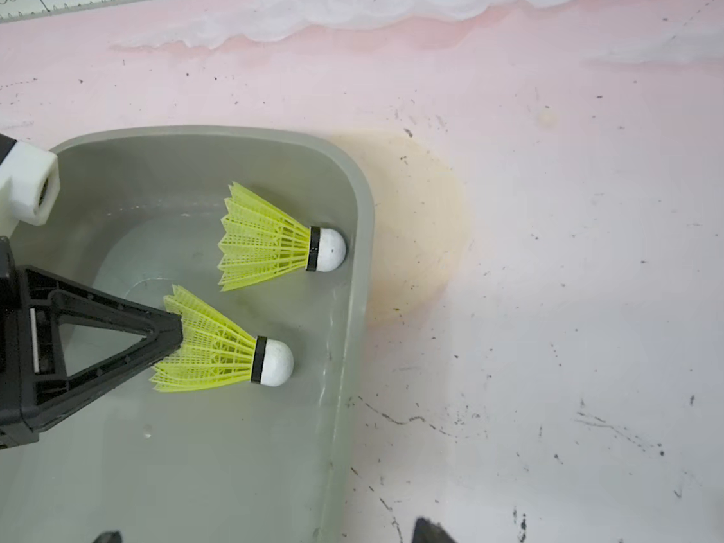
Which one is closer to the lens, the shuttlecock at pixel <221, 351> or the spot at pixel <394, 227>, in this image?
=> Pretty sure it's the shuttlecock at pixel <221, 351>.
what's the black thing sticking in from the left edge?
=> It's a black gripper finger with a triangular cutout.
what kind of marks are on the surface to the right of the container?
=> It has scattered dark specks and scratchy scuff lines.
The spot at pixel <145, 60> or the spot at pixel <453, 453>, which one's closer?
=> Looks like the spot at pixel <453, 453>.
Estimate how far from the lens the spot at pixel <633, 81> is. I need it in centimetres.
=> Approximately 34.9cm.
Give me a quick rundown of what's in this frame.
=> A grey-green plastic tub sits on a pale pink and white surface, with two yellow shuttlecocks inside. A black gripper reaches in from the left, its tip at the lower shuttlecock. The surface around the tub is scuffed and speckled with dark marks.
